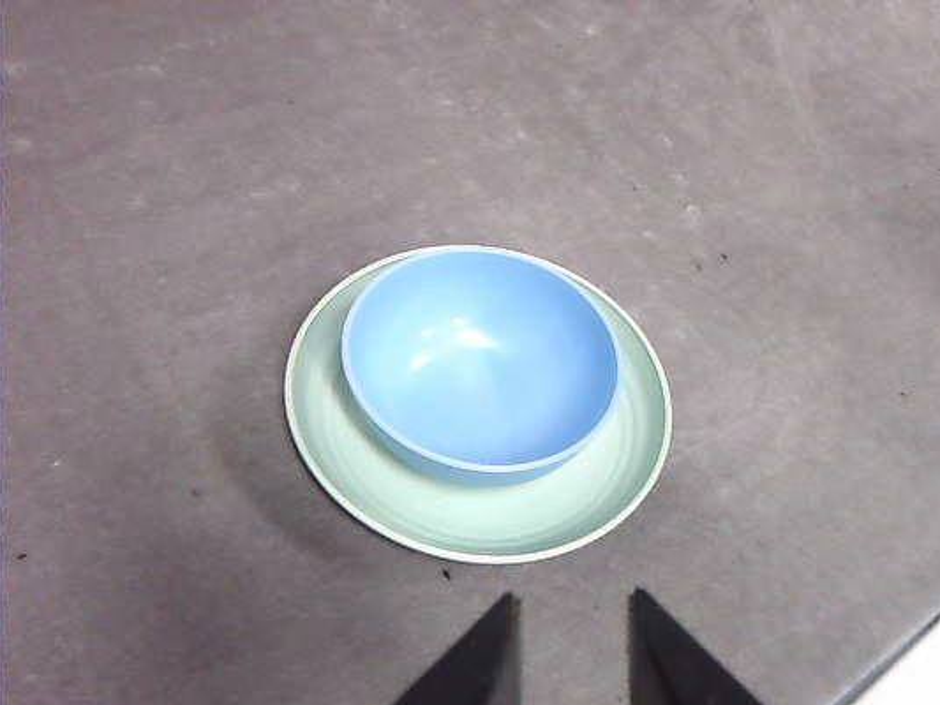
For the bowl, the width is 139 millimetres.
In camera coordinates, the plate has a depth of 412 millimetres.
